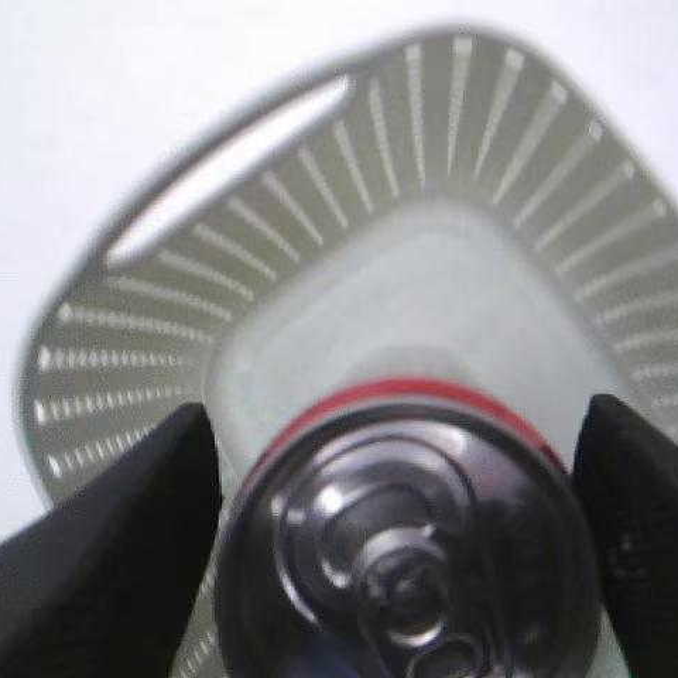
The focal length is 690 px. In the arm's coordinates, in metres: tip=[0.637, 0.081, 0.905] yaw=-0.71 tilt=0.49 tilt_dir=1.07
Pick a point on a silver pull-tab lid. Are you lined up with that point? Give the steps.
Silver pull-tab lid: pixel (411, 558)
Going straight down, the gripper lands at: (398, 458)
Offset right in the picture ≈ 0.004 m
Offset up in the picture ≈ -0.008 m
Picture right, in the arm's axes = (cos(yaw), sin(yaw)) = (cos(-0.71), sin(-0.71)) = (0.758, -0.652)
Picture up, in the arm's axes = (-sin(yaw), cos(yaw)) = (0.652, 0.758)
Move = offset right × picture right + offset up × picture up = 0.004 × (0.758, -0.652) + (-0.008) × (0.652, 0.758) = (-0.002, -0.009) m
New position = tip + move = (0.637, 0.081) + (-0.002, -0.009) = (0.635, 0.072) m
Length of the move = √((-0.002)² + (-0.009)²) = 0.009 m
Lined up (within 0.02 m)? 0.009 < 0.02, so yes
